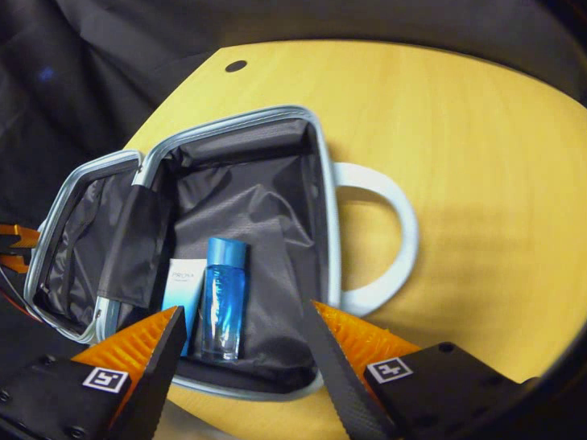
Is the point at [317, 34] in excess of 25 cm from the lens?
yes
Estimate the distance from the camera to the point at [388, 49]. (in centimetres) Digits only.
42.3
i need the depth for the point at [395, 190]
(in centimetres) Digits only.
22.9
